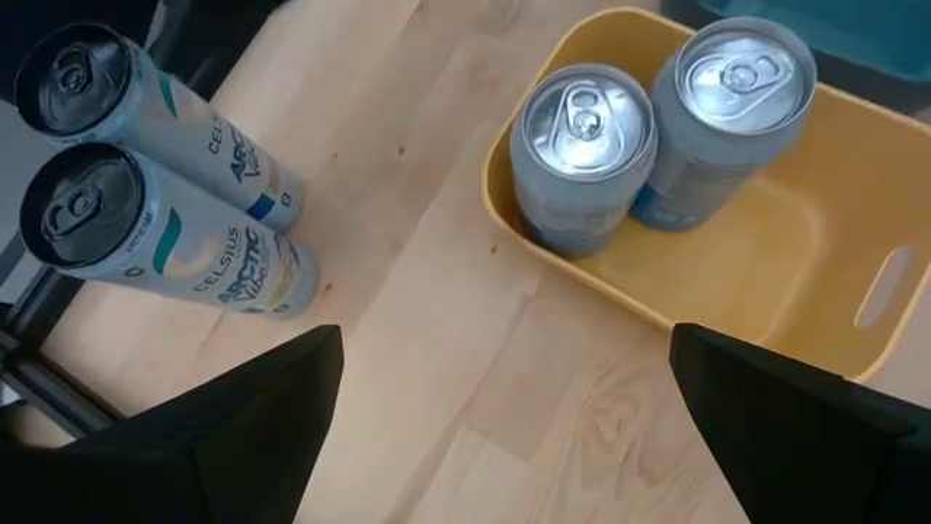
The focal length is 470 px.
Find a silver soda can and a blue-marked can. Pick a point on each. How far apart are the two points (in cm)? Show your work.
Silver soda can: pixel (584, 131), depth ≈ 19.6 cm
Blue-marked can: pixel (124, 226), depth ≈ 18.2 cm
Gap in the image plane ≈ 18.7 cm
Depth gap = 19.6 - 18.2 = 1.4 cm
Straight-line distance = √(gap in the image plane² + depth gap²) = √(18.7² + 1.4²) = 18.8 cm
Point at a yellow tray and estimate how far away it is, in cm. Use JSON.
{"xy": [800, 274], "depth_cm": 29.0}
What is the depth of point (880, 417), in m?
0.063
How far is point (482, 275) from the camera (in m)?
0.316
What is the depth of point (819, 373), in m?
0.078
